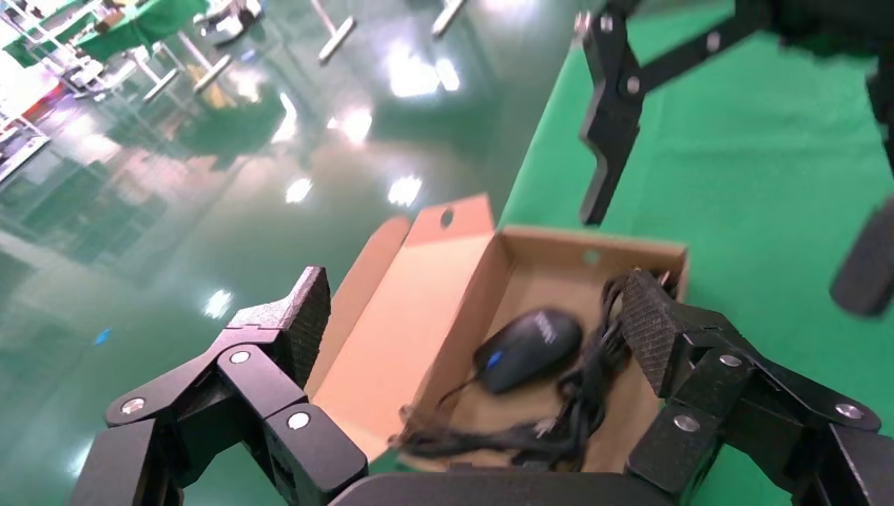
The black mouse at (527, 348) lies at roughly 41.0 cm from the camera.
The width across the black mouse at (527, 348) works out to 5.8 cm.
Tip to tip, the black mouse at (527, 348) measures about 11.0 cm.
